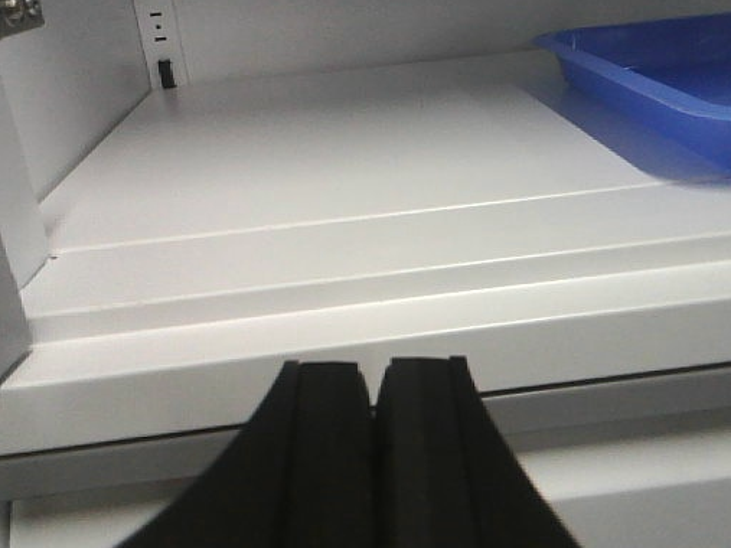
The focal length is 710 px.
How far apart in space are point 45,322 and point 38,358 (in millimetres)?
14

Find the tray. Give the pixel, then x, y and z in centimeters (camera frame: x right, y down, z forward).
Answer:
(707,87), at (21.4, -11.7, 44.2)

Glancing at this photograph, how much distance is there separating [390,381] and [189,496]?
0.03m

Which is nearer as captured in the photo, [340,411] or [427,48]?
[340,411]

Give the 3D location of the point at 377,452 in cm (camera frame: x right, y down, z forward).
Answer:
(0.1, 2.3, 9.3)

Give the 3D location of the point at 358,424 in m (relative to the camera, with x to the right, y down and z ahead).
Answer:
(-0.001, 0.020, 0.098)

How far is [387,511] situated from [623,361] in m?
0.17

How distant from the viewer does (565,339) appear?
0.23m

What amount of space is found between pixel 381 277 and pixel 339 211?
0.07 metres

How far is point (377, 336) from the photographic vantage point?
8.90 inches

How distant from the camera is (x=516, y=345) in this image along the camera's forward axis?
227mm

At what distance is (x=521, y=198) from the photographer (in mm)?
300

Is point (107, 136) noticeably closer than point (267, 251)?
No

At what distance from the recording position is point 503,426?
0.24 meters

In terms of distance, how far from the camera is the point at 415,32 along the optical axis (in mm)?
617

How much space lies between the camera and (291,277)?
0.824 feet

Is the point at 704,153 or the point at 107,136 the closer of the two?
the point at 704,153

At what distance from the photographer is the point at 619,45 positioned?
1.625ft
